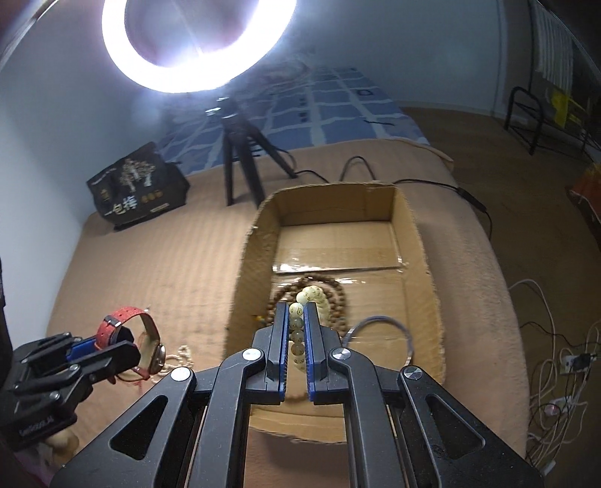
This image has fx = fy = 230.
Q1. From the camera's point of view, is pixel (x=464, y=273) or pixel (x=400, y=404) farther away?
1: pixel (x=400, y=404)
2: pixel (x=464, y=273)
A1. 2

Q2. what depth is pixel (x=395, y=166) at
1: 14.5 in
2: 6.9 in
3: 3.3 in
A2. 1

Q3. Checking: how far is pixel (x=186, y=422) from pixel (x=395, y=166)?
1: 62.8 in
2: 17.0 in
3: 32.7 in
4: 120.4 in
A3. 2

